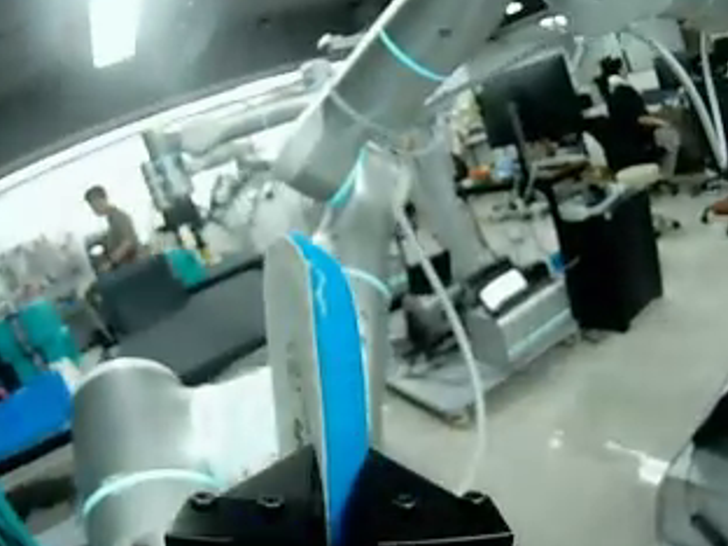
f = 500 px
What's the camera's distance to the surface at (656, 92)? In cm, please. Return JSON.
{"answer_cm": 376.8}
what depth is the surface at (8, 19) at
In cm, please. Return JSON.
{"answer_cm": 259.0}
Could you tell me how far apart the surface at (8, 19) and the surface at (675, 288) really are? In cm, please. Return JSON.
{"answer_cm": 464.2}
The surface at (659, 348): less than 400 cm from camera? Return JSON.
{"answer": true}
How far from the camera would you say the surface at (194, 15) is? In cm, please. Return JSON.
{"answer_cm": 378.2}
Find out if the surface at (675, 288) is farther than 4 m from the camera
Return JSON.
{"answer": false}
